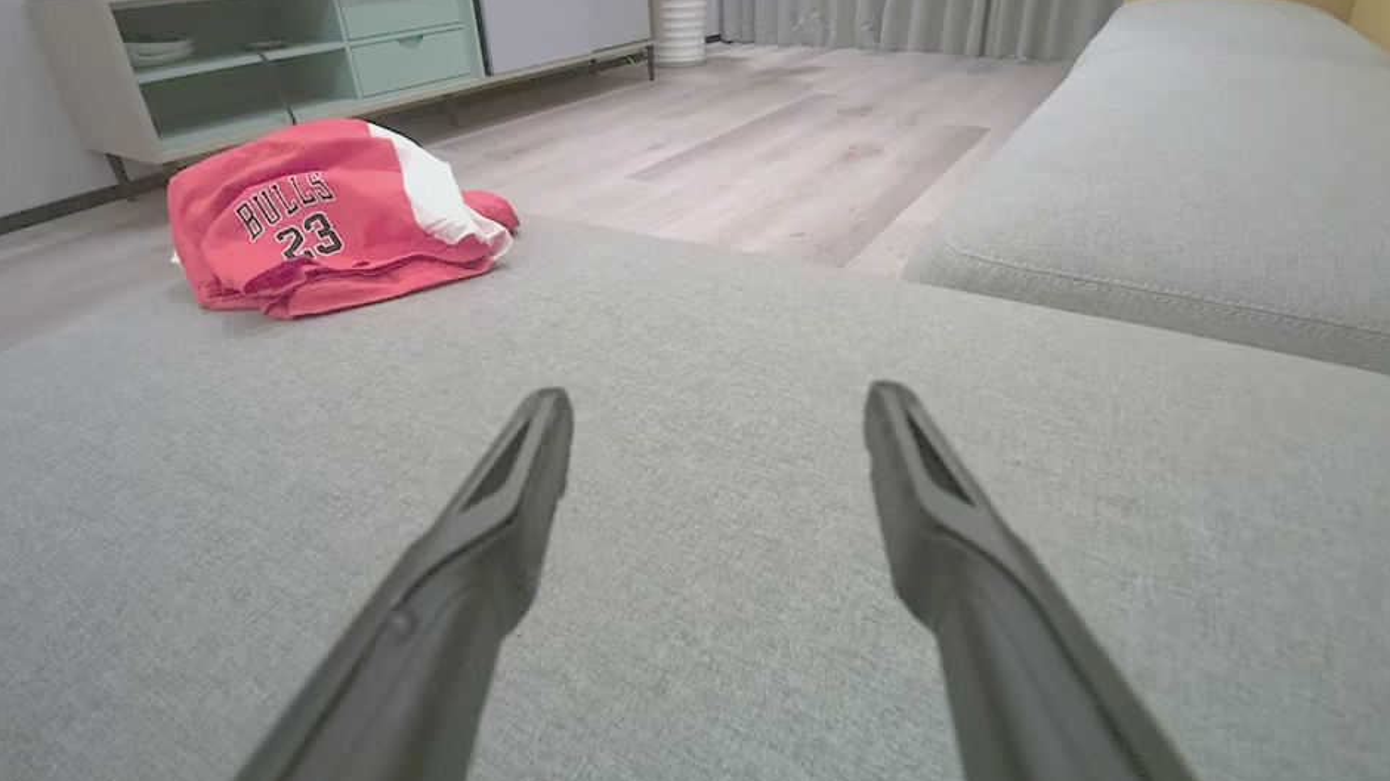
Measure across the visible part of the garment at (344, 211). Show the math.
Physical size ≈ 18.7 cm
Endpoints: (176, 249), (458, 186)
Size in pixels = sqrt((458 - 176)^2 + (249 - 186)^2) = 289 px
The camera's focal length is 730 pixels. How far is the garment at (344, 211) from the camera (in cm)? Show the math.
Depth = focal length * physical size / size in pixels = 730 * 18.7 / 289 = 47.2 cm
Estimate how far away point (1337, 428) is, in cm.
29.0
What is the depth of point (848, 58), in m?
3.520
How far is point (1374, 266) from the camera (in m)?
0.482
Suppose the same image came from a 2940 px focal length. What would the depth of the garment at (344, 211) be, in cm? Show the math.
Depth = focal length * physical size / size in pixels = 2940 * 18.7 / 289 = 190.2 cm
